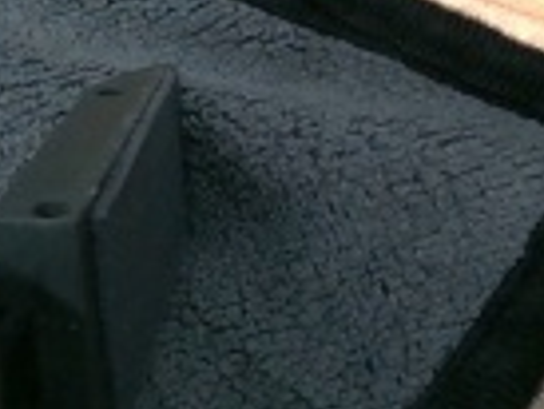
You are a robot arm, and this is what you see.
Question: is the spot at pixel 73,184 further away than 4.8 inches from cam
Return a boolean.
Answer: false

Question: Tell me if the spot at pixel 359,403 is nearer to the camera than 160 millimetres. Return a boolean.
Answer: true

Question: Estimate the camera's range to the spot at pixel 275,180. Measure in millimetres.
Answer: 96 millimetres

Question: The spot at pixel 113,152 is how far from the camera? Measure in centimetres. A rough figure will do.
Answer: 8 centimetres

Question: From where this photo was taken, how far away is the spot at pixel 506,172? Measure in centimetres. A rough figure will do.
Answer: 9 centimetres

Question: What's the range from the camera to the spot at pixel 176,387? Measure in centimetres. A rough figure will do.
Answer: 9 centimetres

